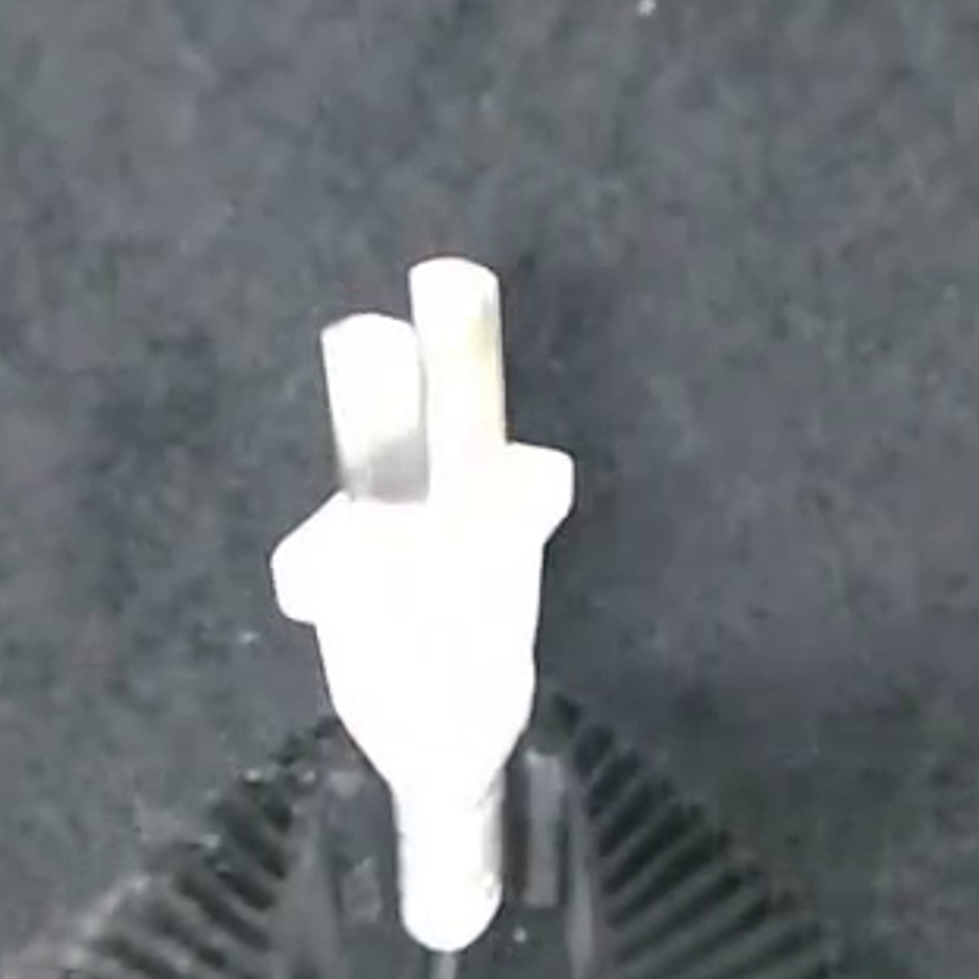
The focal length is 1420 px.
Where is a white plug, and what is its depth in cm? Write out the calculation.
Position in the image: (412, 569)
Edges: (274, 574), (533, 620)
Size in pixels = √((533 − 274)² + (620 − 574)²) = 263 px
True size ≈ 2.0 cm
Depth = focal length × true size / size in pixels = 1420 × 2.0 / 263 = 10.8 cm
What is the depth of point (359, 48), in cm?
10.0
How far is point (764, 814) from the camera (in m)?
0.125
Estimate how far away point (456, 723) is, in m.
0.110
